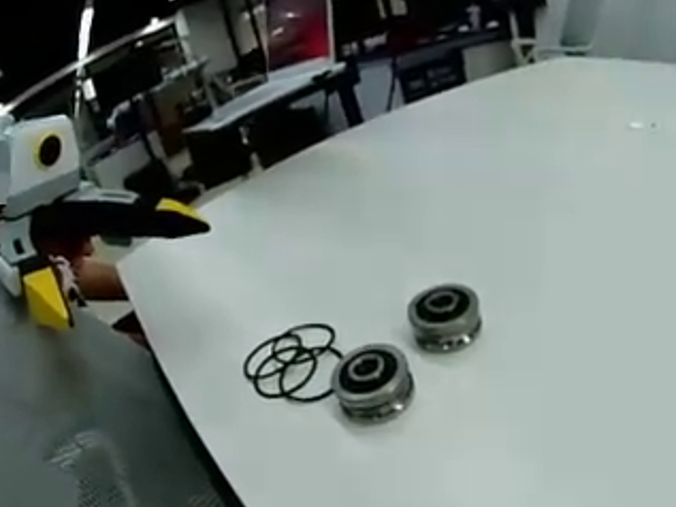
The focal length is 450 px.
[request] Is the surface at [218, 346] more in the foreground than the wheels at [374, 382]? Reply YES or NO.
[reply] NO
[request] Is the surface at [212, 180] more in the foreground than the surface at [124, 99]? Reply YES or NO.
[reply] NO
[request] Is the surface at [397, 71] more in the foreground than the surface at [399, 435]? Reply YES or NO.
[reply] NO
[request] Is the surface at [288, 35] more in the foreground than the surface at [442, 131]? Reply YES or NO.
[reply] NO
[request] Find the real distance, not the image one, between the wheels at [374, 382] and the surface at [124, 99].
[reply] About 406.3 centimeters apart.
[request] How far is the surface at [288, 35] from the surface at [399, 435]?
[reply] Roughly 88.9 centimeters.
